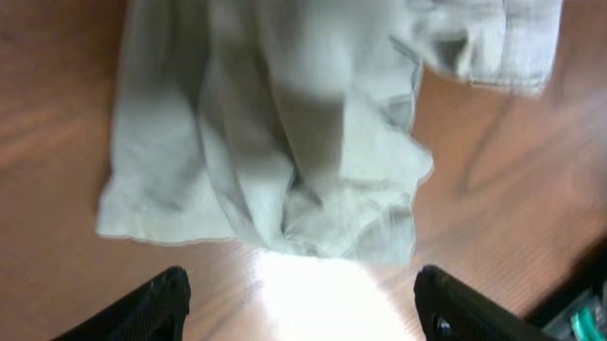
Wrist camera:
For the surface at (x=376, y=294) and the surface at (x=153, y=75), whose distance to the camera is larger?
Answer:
The surface at (x=376, y=294)
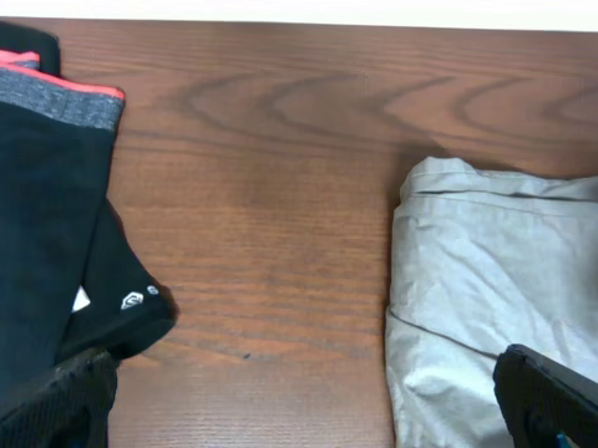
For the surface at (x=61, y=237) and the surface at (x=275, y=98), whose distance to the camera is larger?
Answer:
The surface at (x=275, y=98)
